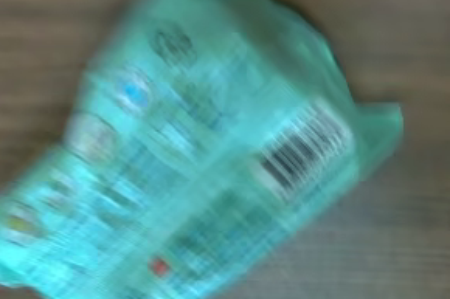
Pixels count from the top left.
Would the barcode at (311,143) sit on the left once the photo is rotated through 180 degrees?

Yes

Suppose the packet at (221,140) slid a tiny bit left within the picture. Would its on-screen distance from the barcode grow?

Yes

